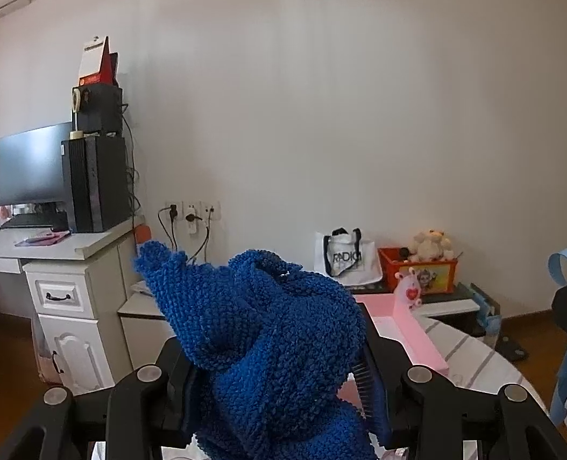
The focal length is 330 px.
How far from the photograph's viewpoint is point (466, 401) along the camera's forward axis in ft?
0.227

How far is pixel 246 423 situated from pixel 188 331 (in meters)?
0.028

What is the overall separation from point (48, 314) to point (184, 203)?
1086 mm

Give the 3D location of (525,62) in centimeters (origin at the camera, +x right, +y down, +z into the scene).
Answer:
(175.1, -118.8, 176.9)

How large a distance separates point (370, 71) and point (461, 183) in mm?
915

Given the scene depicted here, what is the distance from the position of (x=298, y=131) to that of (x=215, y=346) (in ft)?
6.553

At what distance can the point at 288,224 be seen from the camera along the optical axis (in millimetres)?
2080

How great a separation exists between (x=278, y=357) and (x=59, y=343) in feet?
6.496

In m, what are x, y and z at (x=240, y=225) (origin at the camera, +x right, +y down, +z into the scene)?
(-0.264, -0.027, 2.099)

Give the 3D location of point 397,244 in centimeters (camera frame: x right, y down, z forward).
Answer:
(71.7, 9.2, 205.9)

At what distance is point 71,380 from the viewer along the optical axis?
1551 millimetres

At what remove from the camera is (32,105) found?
201.1 cm

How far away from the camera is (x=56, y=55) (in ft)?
6.347

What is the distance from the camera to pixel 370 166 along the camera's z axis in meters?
1.988

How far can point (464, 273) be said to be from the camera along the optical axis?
2.071 meters

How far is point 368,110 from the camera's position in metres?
1.929

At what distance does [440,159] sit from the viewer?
6.397 feet

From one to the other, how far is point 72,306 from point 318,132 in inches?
66.03
